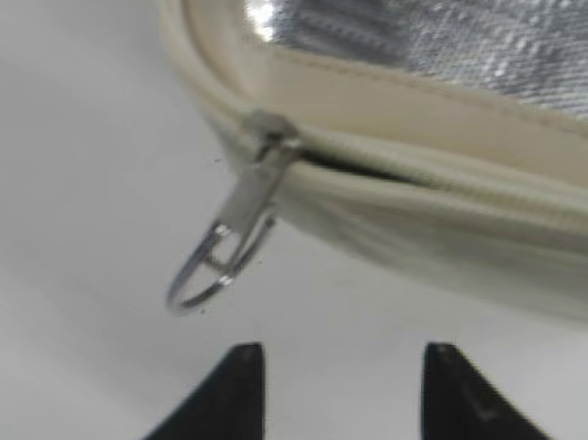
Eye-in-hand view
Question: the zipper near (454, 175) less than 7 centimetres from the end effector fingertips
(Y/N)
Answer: Y

